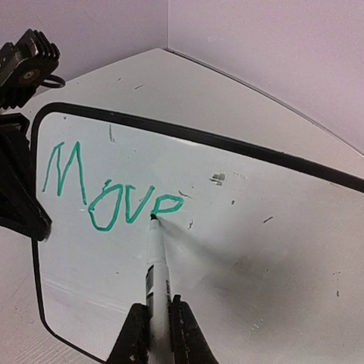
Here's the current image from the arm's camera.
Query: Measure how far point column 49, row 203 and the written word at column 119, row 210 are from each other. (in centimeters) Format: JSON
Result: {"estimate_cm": 5.2}
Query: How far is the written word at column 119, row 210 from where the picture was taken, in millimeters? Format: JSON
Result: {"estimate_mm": 136}
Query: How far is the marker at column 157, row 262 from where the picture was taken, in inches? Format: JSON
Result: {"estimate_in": 4.0}
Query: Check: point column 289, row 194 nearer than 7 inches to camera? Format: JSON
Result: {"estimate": true}
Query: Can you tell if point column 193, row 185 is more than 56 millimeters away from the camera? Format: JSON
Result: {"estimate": true}
